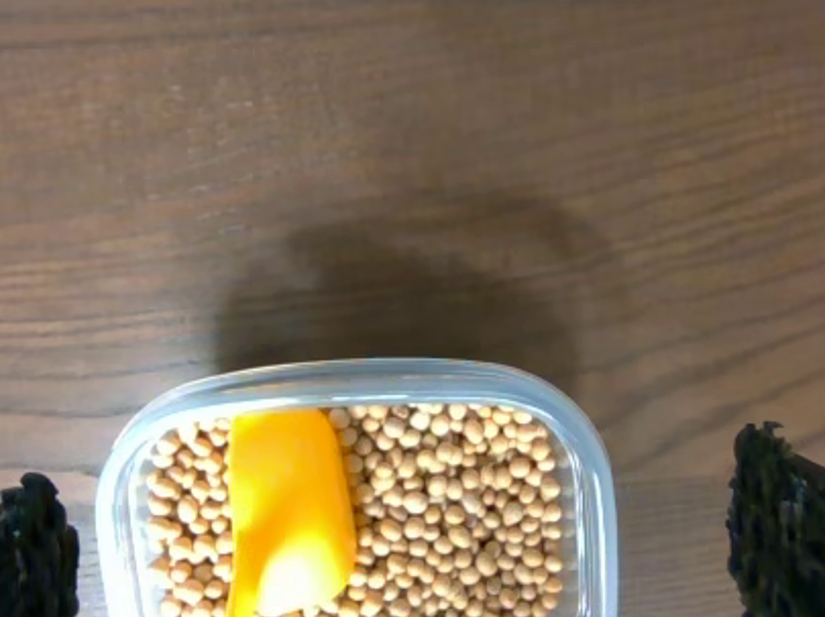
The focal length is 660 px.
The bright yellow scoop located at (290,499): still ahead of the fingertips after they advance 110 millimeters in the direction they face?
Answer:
no
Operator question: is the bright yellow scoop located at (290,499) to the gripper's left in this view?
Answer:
yes
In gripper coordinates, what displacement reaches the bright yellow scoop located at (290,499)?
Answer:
left 26 millimeters, down 68 millimeters, forward 79 millimeters
